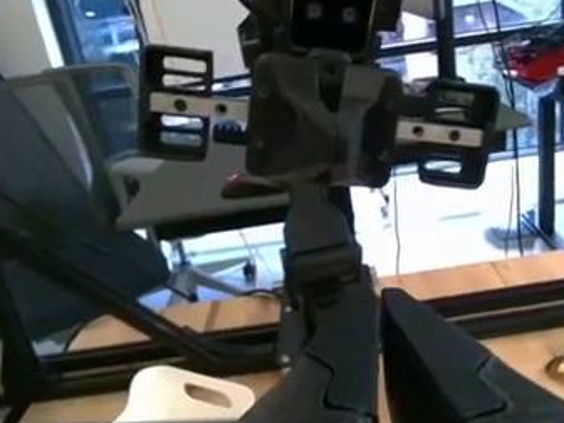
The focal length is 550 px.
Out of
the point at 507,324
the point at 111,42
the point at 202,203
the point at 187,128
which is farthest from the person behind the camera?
the point at 111,42

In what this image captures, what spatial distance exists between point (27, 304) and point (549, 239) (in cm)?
245.4

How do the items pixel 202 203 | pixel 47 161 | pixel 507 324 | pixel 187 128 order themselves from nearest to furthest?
pixel 187 128 < pixel 507 324 < pixel 202 203 < pixel 47 161

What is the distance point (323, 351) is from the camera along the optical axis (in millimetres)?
74

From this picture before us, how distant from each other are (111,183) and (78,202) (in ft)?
0.58

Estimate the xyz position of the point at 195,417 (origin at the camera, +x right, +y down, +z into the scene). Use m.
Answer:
(-0.082, 0.199, 0.536)

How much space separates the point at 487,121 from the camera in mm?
287

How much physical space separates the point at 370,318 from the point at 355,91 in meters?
0.19

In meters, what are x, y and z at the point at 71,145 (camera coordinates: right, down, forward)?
(-0.763, -0.243, 2.073)

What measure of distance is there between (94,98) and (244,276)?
0.97 meters

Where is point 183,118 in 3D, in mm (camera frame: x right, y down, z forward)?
(-51, -49, 295)

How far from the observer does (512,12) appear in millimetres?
3377

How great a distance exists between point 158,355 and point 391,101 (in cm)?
51.6

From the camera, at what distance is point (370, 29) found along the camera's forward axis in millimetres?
290

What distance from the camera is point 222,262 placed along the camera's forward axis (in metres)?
2.65

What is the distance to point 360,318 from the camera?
0.282ft

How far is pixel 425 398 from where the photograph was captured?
71 millimetres

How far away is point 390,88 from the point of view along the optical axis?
0.885 ft

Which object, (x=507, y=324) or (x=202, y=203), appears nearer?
(x=507, y=324)

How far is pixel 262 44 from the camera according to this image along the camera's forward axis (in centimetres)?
34.7

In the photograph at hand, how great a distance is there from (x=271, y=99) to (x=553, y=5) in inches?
147.66

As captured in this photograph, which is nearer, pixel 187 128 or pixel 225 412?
pixel 187 128

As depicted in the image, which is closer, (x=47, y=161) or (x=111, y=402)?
(x=111, y=402)
